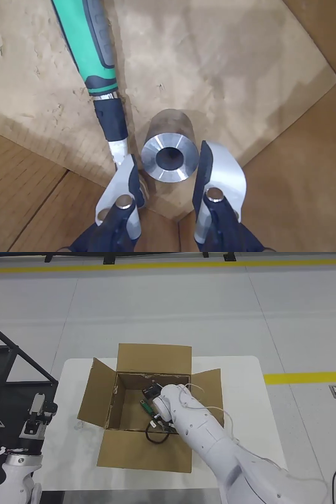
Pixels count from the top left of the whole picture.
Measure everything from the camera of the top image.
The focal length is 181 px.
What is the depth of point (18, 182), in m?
0.145
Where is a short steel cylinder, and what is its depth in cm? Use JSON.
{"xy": [170, 157], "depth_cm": 12.7}
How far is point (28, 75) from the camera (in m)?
0.137
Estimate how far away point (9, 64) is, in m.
0.132
